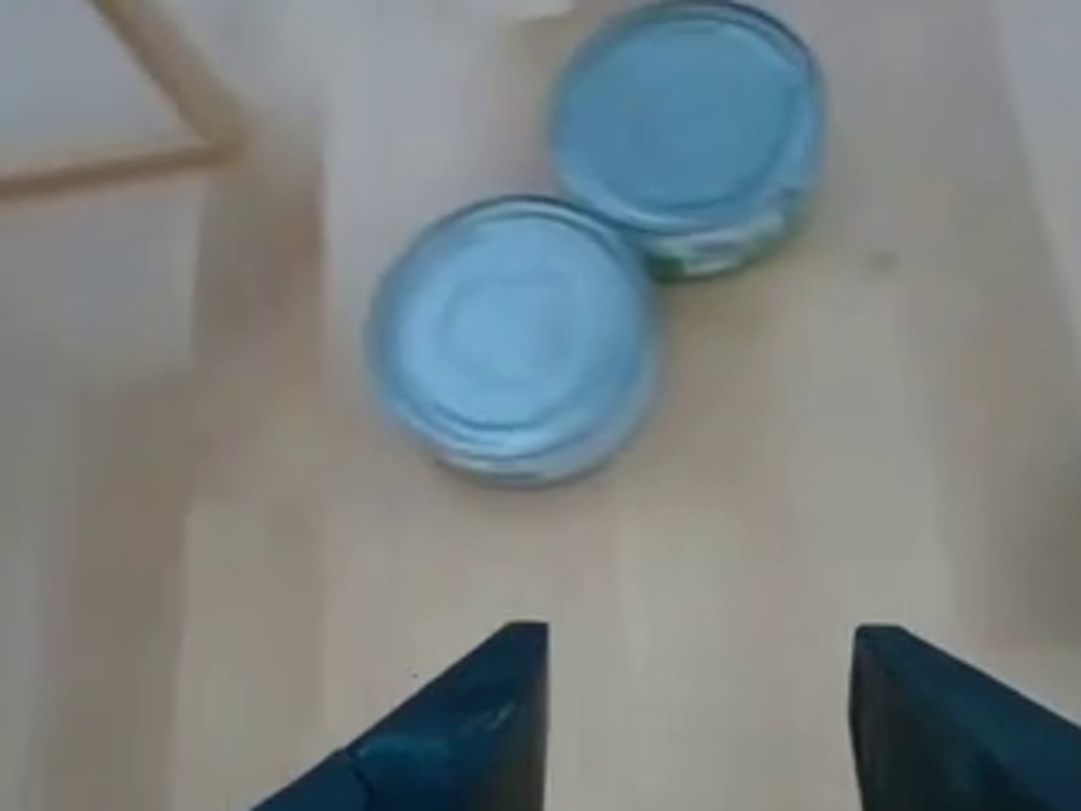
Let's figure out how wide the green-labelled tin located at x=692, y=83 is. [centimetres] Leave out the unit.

8.2

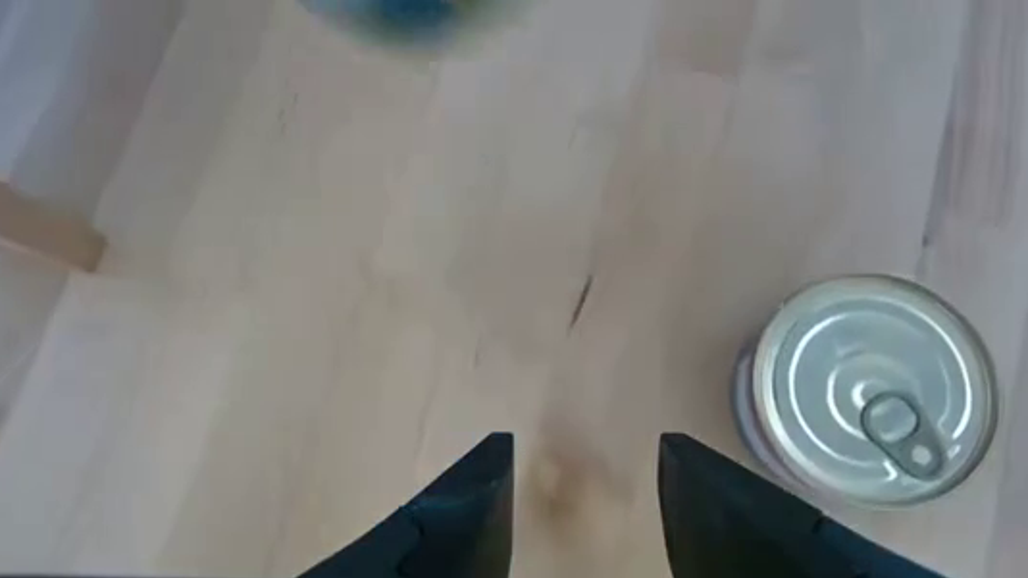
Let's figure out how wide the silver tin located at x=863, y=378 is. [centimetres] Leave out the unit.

8.7

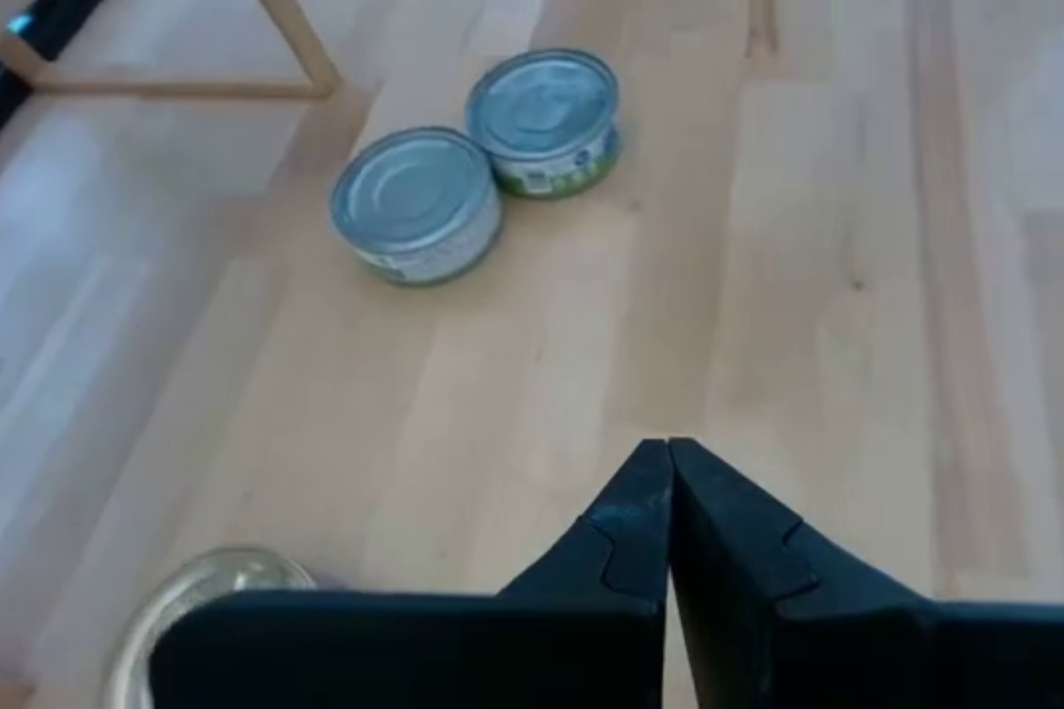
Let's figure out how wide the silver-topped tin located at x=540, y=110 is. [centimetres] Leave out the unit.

7.9

